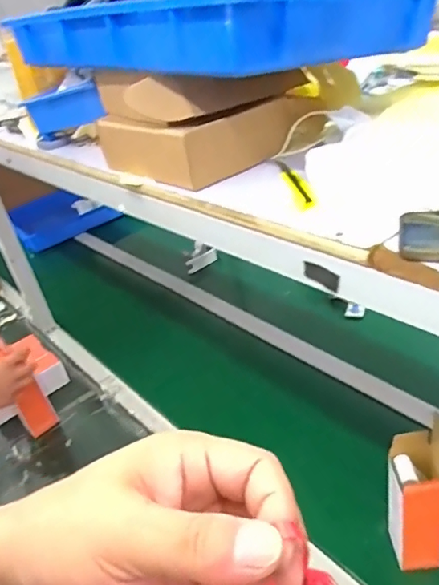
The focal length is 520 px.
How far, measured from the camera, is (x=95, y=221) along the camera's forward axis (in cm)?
198.0

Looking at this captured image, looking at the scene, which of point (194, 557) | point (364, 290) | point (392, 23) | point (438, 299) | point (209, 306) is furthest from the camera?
point (209, 306)

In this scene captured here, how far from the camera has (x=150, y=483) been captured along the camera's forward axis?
0.220 m

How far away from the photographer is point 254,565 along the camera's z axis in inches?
7.41

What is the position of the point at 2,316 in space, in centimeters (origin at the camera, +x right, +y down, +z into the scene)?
(-64.1, 6.9, 153.1)

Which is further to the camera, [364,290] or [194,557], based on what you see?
[364,290]

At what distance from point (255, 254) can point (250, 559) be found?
363 millimetres

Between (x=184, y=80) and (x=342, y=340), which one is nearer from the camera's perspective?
(x=184, y=80)

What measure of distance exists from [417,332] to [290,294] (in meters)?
0.355

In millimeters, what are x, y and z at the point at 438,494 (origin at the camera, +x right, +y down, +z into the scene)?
(271, 251, 648)

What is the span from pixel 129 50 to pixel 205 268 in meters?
1.032

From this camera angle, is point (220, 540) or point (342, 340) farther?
point (342, 340)

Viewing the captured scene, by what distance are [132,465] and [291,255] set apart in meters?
0.296

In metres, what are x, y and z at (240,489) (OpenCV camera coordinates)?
(0.009, 0.084, 0.224)

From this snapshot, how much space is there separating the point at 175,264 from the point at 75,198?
49.0 centimetres

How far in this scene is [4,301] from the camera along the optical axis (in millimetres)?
1604

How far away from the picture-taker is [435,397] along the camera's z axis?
114.0 cm

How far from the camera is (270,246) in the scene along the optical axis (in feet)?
1.640

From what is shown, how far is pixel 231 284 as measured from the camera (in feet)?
4.972

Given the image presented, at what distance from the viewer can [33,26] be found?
0.686m

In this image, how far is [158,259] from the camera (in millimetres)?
2110

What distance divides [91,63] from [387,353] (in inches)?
34.72

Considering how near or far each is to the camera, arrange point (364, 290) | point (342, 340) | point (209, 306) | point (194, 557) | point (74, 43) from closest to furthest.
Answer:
point (194, 557), point (364, 290), point (74, 43), point (342, 340), point (209, 306)
